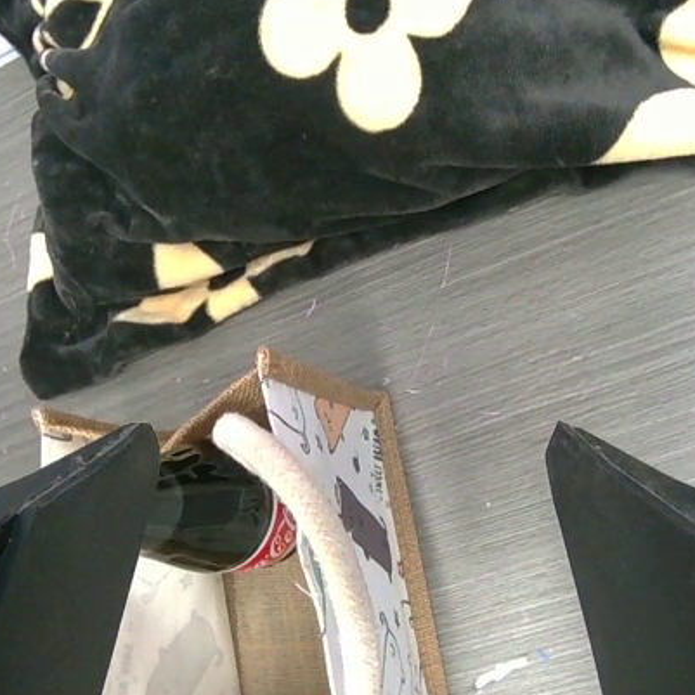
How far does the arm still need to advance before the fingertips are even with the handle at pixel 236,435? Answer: Approximately 2.7cm.
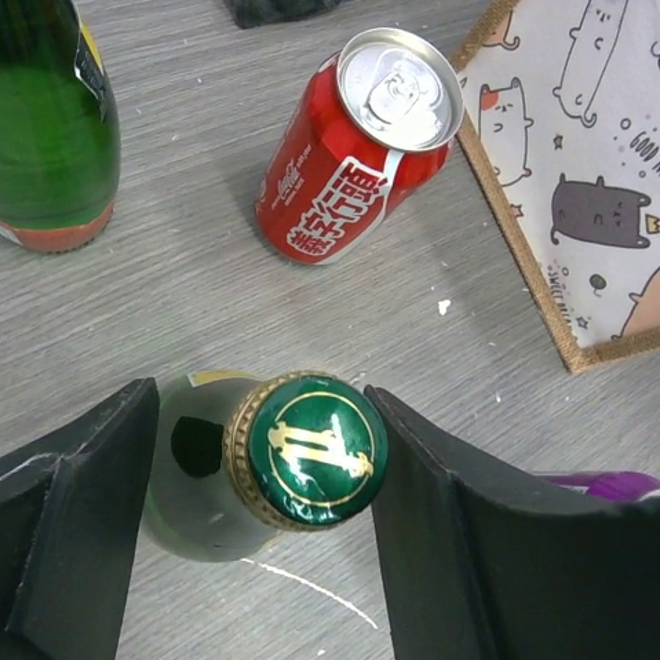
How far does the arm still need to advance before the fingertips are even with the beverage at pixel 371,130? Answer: Approximately 10.2cm.
